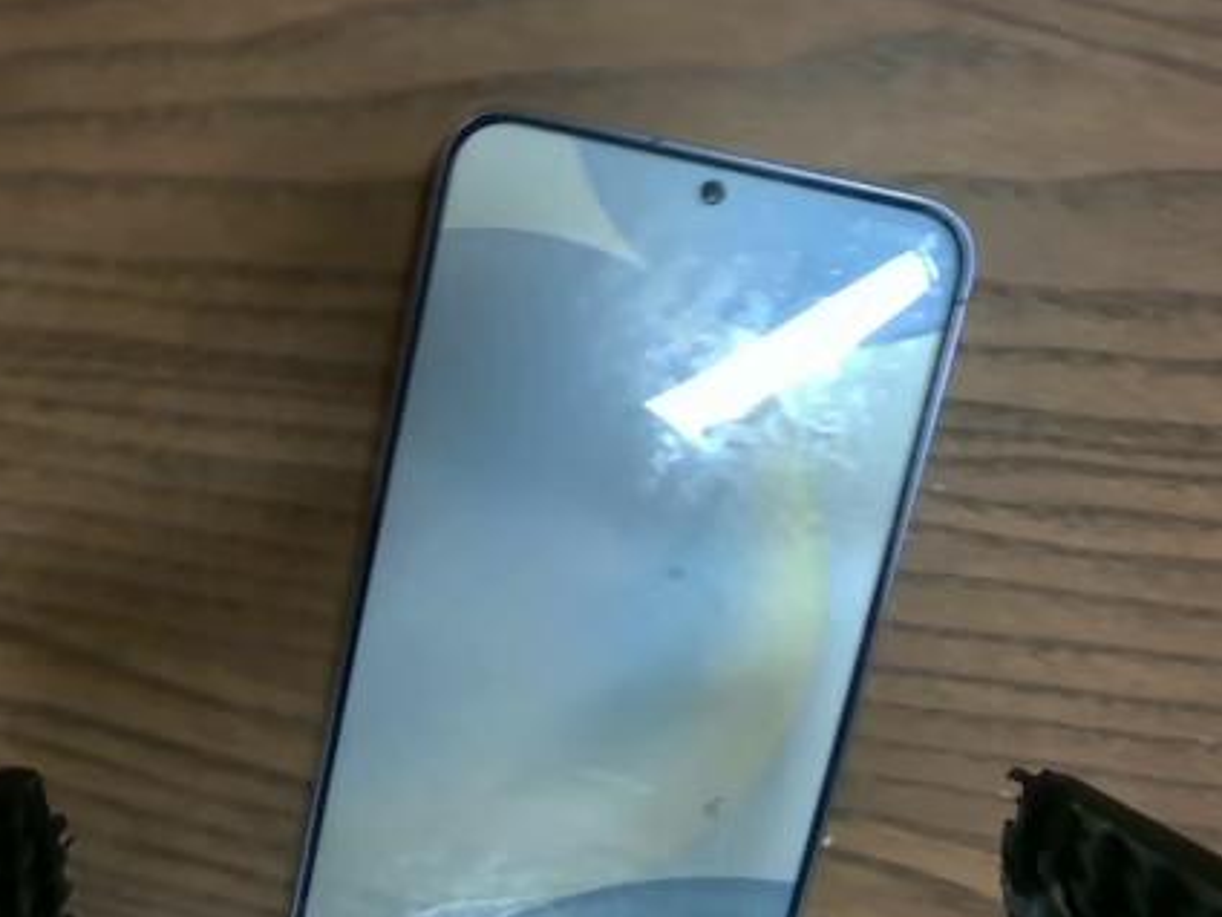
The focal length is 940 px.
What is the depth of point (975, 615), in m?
0.145
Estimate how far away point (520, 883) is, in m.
0.143
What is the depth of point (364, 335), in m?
0.141
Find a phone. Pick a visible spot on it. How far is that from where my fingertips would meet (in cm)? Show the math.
Where the fingertips would meet: at (499, 826), depth: about 9.5 cm
Phone: at (690, 304), depth: about 13.3 cm
Forward = object depth - fingertip depth = 13.3 - 9.5 = 3.8 cm
Right of the fingertips: about 2.7 cm
Down from the fingertips: about -6.1 cm
Total distance = sqrt(forward^2 + right^2 + down^2) = sqrt(3.8^2 + 2.7^2 + (-6.1)^2) = 7.7 cm
